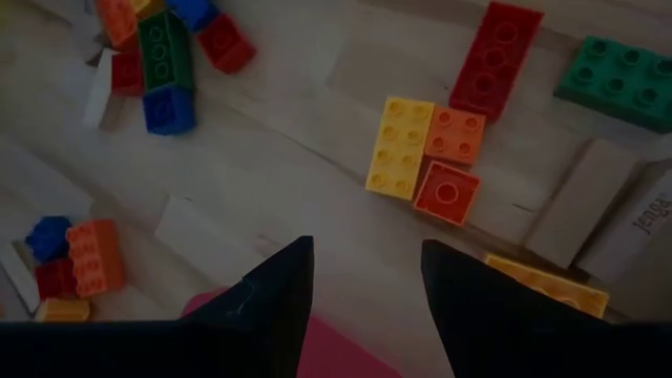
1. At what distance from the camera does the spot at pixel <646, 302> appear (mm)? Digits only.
198
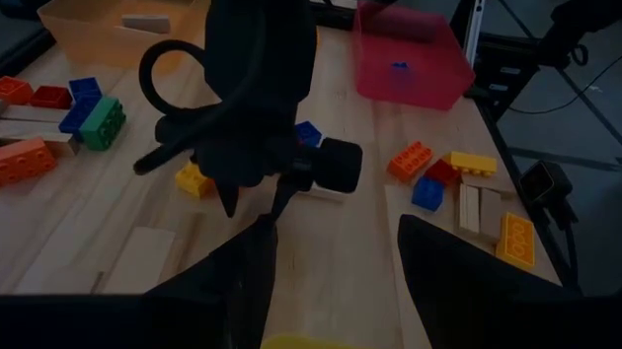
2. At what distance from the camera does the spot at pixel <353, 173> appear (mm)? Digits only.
267
